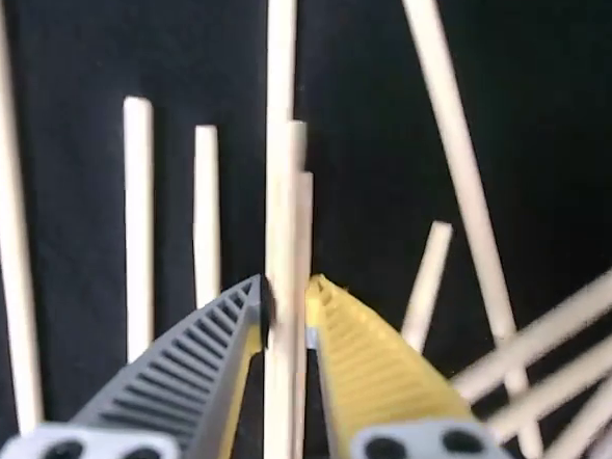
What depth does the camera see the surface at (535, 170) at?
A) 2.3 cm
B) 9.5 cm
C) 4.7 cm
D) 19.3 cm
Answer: B
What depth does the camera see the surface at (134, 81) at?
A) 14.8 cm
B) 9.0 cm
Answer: B
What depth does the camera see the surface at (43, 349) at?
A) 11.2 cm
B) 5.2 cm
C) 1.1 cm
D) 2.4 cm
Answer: A
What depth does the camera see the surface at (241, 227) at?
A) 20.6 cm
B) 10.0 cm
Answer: B
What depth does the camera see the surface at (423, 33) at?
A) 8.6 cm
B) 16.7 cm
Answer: A
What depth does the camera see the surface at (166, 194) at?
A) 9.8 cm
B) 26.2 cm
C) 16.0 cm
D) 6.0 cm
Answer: A
